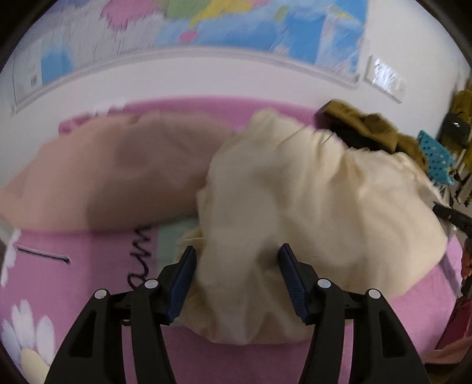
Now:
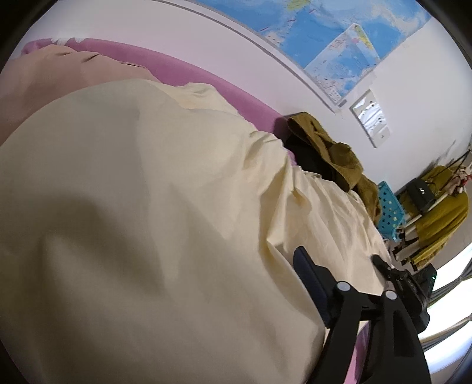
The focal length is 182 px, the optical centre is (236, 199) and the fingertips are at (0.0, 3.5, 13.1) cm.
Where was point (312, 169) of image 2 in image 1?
[359, 145]
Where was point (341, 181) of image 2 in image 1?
[384, 147]
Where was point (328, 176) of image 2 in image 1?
[374, 146]
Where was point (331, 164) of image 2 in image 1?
[371, 135]
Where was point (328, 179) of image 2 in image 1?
[375, 149]
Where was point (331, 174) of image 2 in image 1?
[374, 144]
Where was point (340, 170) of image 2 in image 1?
[380, 138]
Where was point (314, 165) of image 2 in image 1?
[358, 141]
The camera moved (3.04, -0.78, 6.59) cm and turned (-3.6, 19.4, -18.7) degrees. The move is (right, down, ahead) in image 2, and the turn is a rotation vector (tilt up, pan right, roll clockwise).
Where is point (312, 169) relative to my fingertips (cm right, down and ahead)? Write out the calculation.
In image 1: (359, 145)
Lens distortion: too large to triangulate
Depth ≈ 32.8 cm
Right of the camera ≈ 14.8 cm
Down from the camera ≈ -5.8 cm
From the fingertips = (right, down, depth) - fingertips = (14.8, -5.8, 32.8) - (0.0, 3.5, 13.1) = (14.8, -9.3, 19.7) cm
If I closed now, would that point be between the fingertips? no
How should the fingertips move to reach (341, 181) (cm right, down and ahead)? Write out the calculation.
In image 1: (384, 147)
Lens distortion: too large to triangulate
Depth ≈ 29.6 cm
Right of the camera ≈ 19.4 cm
Down from the camera ≈ -3.3 cm
From the fingertips = (right, down, depth) - fingertips = (19.4, -3.3, 29.6) - (0.0, 3.5, 13.1) = (19.4, -6.8, 16.5) cm
If I closed now, would that point be between the fingertips? no
